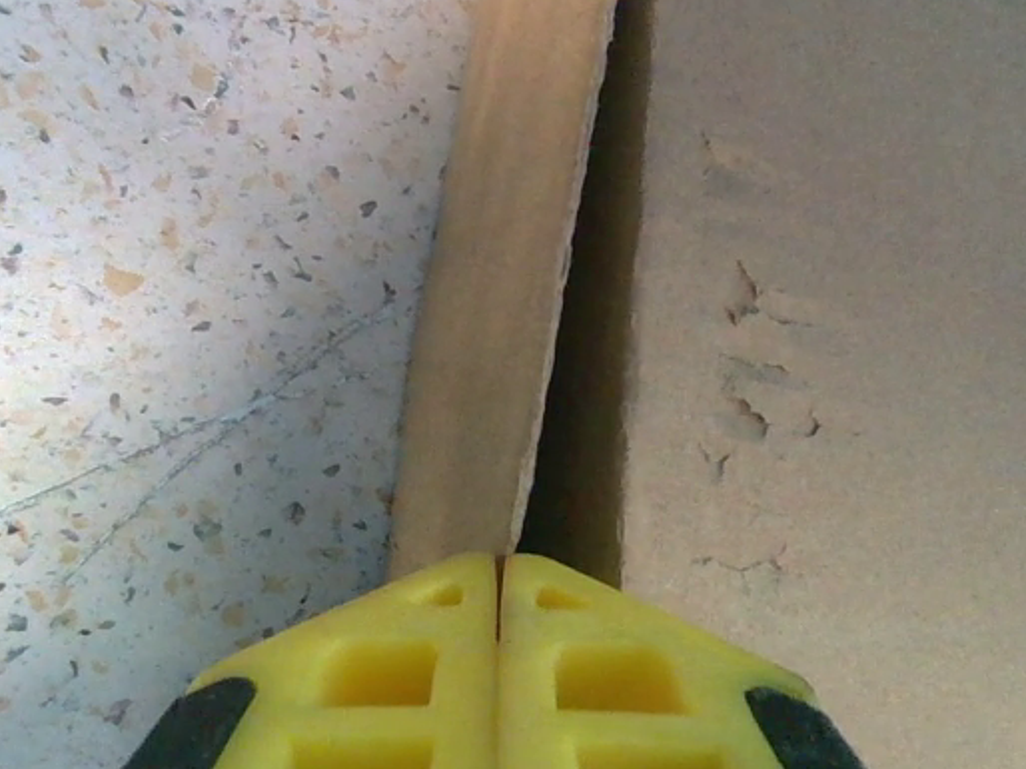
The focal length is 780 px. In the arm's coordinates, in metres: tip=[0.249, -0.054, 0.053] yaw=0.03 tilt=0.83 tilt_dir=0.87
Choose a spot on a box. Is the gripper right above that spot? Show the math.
Box: pixel (769, 352)
Spot straight below the gripper: (337, 542)
Offset right in the image ≈ 0.041 m
Offset up in the image ≈ 0.032 m
Image right, in the arm's axes = (cos(yaw), sin(yaw)) = (cos(0.03), sin(0.03)) = (1.000, 0.030)
Image up, in the arm's axes = (-sin(yaw), cos(yaw)) = (-0.030, 1.000)
Move = offset right × image right + offset up × image up = 0.041 × (1.000, 0.030) + 0.032 × (-0.030, 1.000) = (0.040, 0.033) m
Goal = tip + move = (0.249, -0.054) + (0.040, 0.033) = (0.289, -0.021) m
Distance to move = √(0.040² + 0.033²) = 0.052 m
Lined up (within 0.02 m)? 0.052 ≥ 0.02, so no
